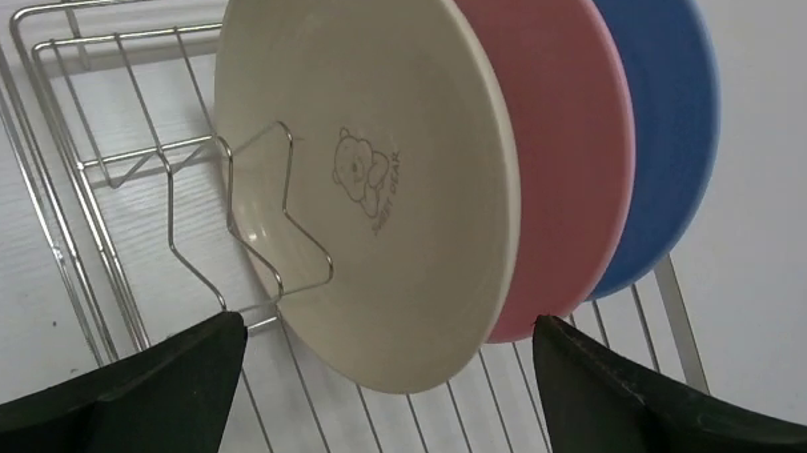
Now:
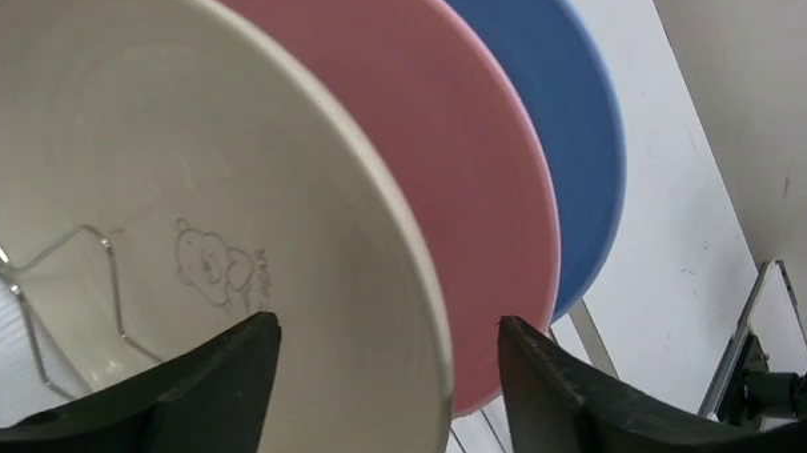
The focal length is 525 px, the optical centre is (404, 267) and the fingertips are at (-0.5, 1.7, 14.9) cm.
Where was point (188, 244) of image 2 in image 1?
[345, 149]
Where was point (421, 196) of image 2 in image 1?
[528, 142]
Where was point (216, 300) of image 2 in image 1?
[355, 197]
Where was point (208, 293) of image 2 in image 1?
[351, 191]
